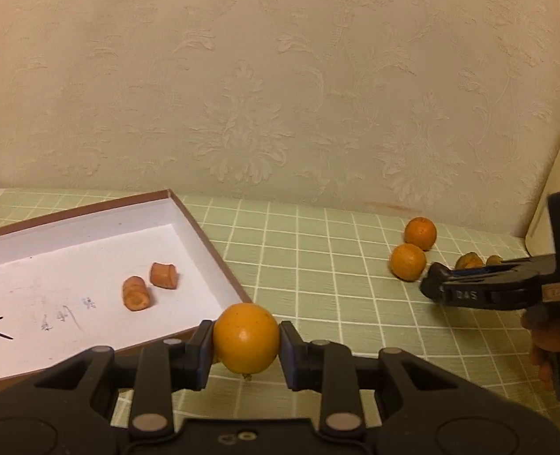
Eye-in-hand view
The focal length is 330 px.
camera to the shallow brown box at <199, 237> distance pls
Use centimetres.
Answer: 29.1 centimetres
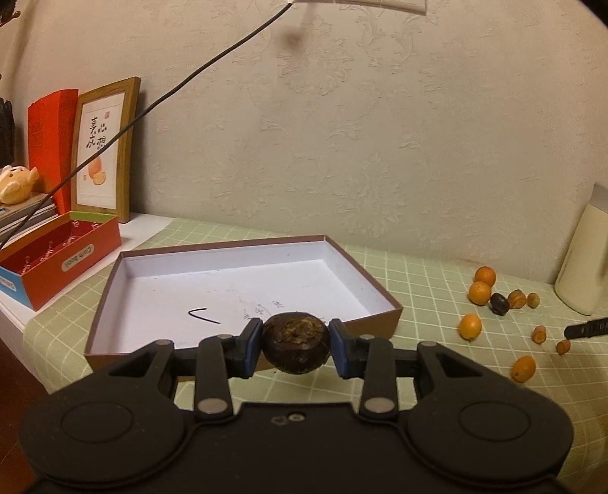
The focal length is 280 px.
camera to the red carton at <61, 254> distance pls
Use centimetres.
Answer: 32.0 centimetres
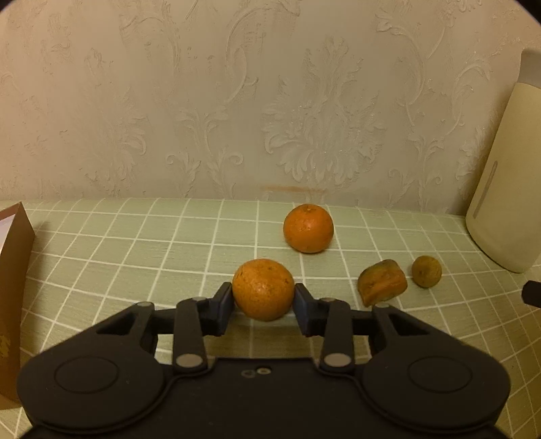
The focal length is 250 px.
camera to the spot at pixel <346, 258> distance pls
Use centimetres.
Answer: 21.1 centimetres
